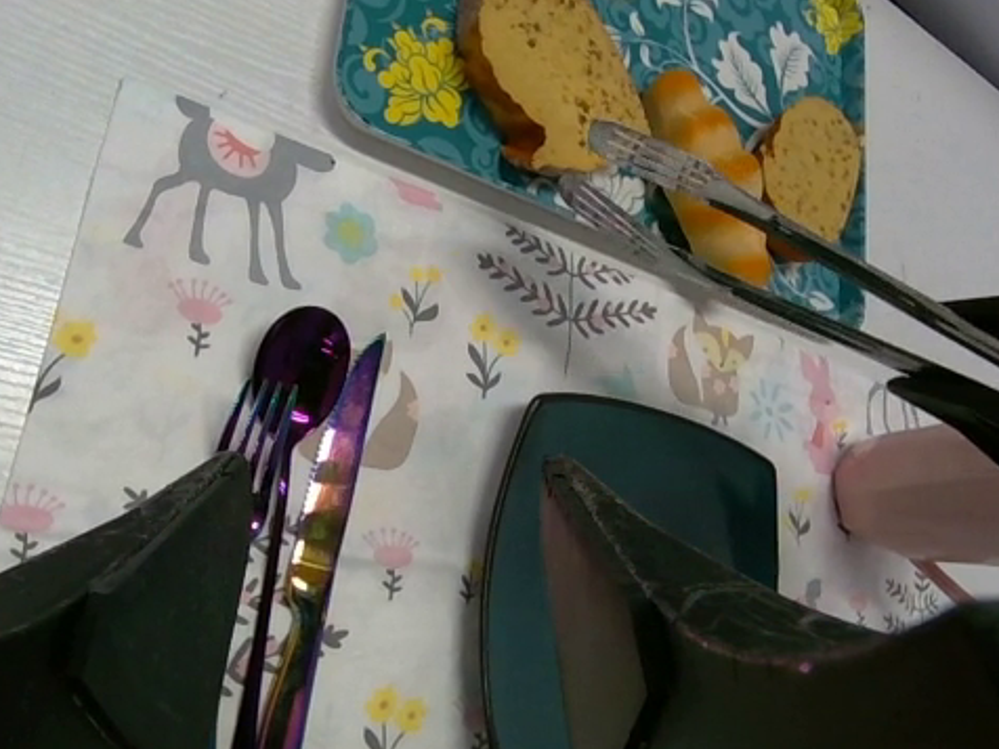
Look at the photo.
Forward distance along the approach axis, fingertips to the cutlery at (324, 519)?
In the gripper's forward direction, the gap from the tips to the cutlery at (324, 519) measures 3.4 in.
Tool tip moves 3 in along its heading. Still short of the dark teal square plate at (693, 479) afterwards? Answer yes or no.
Yes
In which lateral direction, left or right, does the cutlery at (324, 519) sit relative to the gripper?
To reach the cutlery at (324, 519), the hand has to go left.
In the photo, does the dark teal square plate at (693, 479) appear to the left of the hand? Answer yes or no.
No
